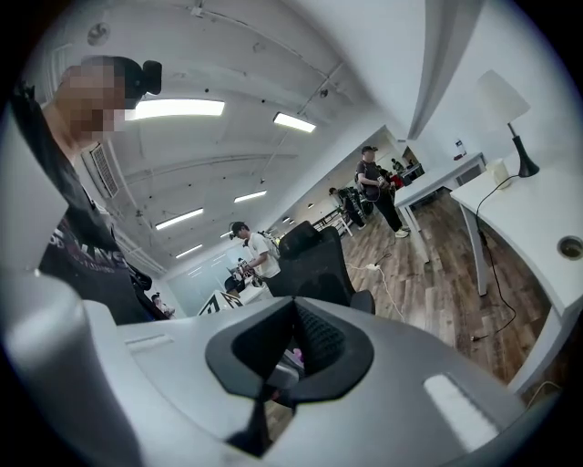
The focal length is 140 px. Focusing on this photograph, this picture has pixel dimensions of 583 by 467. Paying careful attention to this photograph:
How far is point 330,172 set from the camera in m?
3.985

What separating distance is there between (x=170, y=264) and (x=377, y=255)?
6705 mm

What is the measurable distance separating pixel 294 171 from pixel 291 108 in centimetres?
231.7

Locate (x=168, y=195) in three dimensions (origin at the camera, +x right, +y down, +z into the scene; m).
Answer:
(-3.150, -0.835, 2.668)

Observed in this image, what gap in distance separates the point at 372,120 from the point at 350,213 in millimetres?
2700

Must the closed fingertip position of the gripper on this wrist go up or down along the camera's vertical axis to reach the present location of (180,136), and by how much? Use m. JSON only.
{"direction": "up", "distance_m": 1.630}

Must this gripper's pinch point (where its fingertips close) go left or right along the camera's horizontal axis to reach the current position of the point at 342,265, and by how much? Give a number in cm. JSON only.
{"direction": "right", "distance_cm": 28.6}

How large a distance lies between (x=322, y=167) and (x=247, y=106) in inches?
106.32

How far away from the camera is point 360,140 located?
3.091 m

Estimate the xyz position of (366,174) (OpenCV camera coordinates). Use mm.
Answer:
(1211, -910, 2059)

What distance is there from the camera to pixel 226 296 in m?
0.205

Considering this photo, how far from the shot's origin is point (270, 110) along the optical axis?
7.374 feet

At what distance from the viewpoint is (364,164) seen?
2.051 m

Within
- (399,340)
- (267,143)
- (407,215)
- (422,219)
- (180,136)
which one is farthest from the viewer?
(267,143)

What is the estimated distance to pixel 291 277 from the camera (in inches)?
36.65

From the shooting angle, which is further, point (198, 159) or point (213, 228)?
point (213, 228)

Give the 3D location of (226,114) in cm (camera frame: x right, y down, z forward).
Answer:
(-118.4, -200.0, 184.0)

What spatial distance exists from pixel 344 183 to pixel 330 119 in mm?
2018

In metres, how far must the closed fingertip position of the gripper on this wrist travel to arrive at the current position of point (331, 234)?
0.770

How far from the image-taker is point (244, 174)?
3.966 m

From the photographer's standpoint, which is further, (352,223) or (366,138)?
(352,223)

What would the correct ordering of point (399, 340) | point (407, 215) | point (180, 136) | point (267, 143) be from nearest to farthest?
point (399, 340) < point (407, 215) < point (180, 136) < point (267, 143)

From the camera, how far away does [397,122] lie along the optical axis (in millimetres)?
2073

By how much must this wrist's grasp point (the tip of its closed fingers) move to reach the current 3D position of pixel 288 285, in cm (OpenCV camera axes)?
(-3.5, 34.9, 82.2)

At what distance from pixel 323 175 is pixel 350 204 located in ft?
4.014

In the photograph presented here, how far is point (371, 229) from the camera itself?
11.197ft
